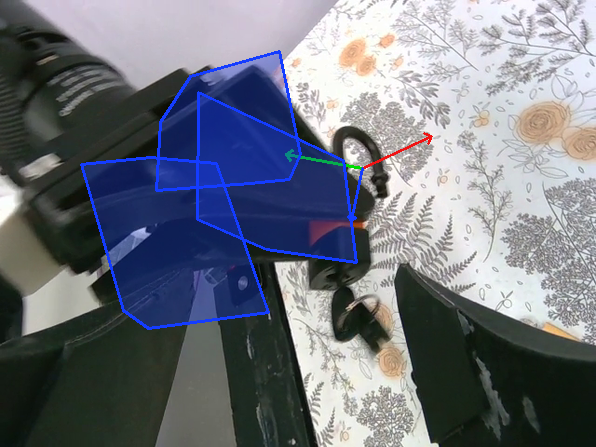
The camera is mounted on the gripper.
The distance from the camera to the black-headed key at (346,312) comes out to 0.15 m.
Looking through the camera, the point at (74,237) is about 0.11 m away.
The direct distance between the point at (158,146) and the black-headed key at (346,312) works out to 0.10 m.
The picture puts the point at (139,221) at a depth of 0.12 m.
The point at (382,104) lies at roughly 0.44 m from the camera.
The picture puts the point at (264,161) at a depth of 0.15 m.
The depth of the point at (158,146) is 0.13 m.
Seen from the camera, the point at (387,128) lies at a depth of 0.43 m.
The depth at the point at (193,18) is 0.58 m.
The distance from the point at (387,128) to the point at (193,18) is 0.38 m.
